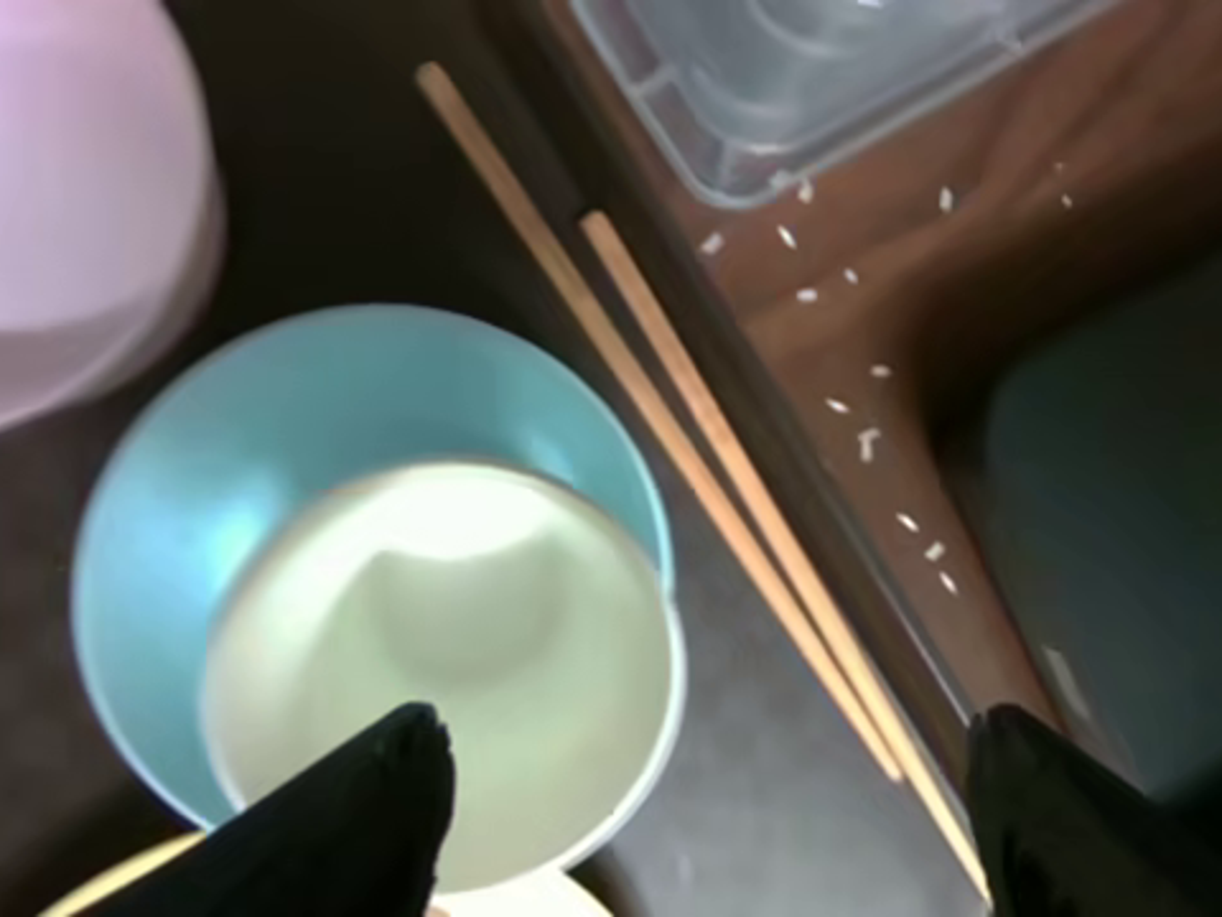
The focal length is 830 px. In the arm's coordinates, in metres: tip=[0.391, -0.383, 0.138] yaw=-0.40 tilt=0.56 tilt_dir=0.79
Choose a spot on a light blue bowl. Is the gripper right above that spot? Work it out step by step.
Light blue bowl: at (357, 390)
Spot straight below the gripper: (621, 657)
Error right in the picture ≈ -0.055 m
Error up in the picture ≈ 0.053 m
Picture right, in the arm's axes = (cos(yaw), sin(yaw)) = (cos(-0.40), sin(-0.40)) = (0.921, -0.389)
Picture up, in the arm's axes = (-sin(yaw), cos(yaw)) = (0.389, 0.921)
Move = error right · picture right + error up · picture up = -0.055 · (0.921, -0.389) + 0.053 · (0.389, 0.921) = (-0.030, 0.070) m
New position = tip + move = (0.391, -0.383) + (-0.030, 0.070) = (0.361, -0.313) m
Length of the move = √((-0.030)² + 0.070²) = 0.076 m
Lined up (within 0.02 m)? 0.076 ≥ 0.02, so no
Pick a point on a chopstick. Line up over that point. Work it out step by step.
Chopstick: at (444, 92)
Spot straight below the gripper: (621, 657)
Error right in the picture ≈ -0.041 m
Error up in the picture ≈ 0.138 m
Picture right, in the arm's axes = (cos(yaw), sin(yaw)) = (cos(-0.40), sin(-0.40)) = (0.921, -0.389)
Picture up, in the arm's axes = (-sin(yaw), cos(yaw)) = (0.389, 0.921)
Move = error right · picture right + error up · picture up = -0.041 · (0.921, -0.389) + 0.138 · (0.389, 0.921) = (0.016, 0.143) m
New position = tip + move = (0.391, -0.383) + (0.016, 0.143) = (0.407, -0.240) m
Length of the move = √(0.016² + 0.143²) = 0.144 m
Lined up before the move (within 0.02 m)? 0.144 ≥ 0.02, so no
